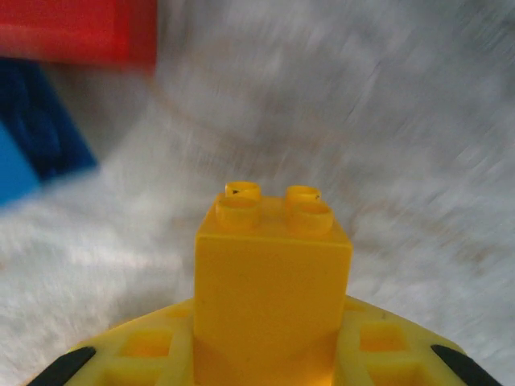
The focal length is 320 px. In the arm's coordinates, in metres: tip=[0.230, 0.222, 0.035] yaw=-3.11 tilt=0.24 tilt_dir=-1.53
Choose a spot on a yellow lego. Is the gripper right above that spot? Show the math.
Yellow lego: pixel (273, 266)
Spot straight below the gripper: (262, 312)
Gap right in the image ≈ 0.003 m
Gap up in the image ≈ 0.026 m
Image right, in the arm's axes = (cos(yaw), sin(yaw)) = (cos(-3.11), sin(-3.11)) = (-1.000, -0.032)
Image up, in the arm's axes = (-sin(yaw), cos(yaw)) = (0.032, -1.000)
Move = gap right × image right + gap up × image up = 0.003 × (-1.000, -0.032) + 0.026 × (0.032, -1.000) = (-0.002, -0.026) m
Goal = tip + move = (0.230, 0.222) + (-0.002, -0.026) = (0.228, 0.196) m
Length of the move = √((-0.002)² + (-0.026)²) = 0.026 m
Lined up (within 0.02 m)? 0.026 ≥ 0.02, so no
